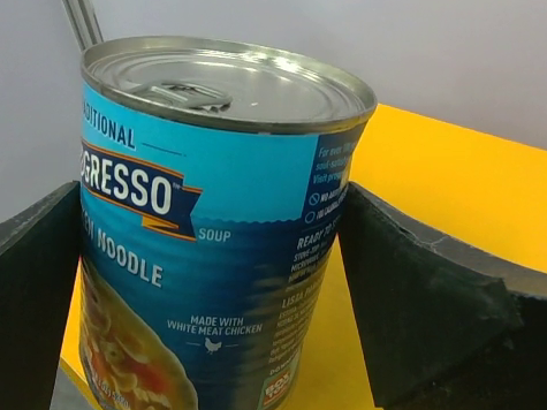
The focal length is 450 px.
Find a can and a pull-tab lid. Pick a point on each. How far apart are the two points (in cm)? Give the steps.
Can: pixel (218, 147), depth ≈ 9.5 cm
Pull-tab lid: pixel (195, 81), depth ≈ 13.5 cm
Gap across the image ≈ 2.1 cm
Depth gap = 13.5 − 9.5 = 4.0 cm
Distance = √(gap across the image² + depth gap²) = √(2.1² + 4.0²) = 4.5 cm
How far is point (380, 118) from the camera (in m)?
0.294
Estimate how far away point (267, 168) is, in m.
0.099
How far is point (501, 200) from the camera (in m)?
0.229
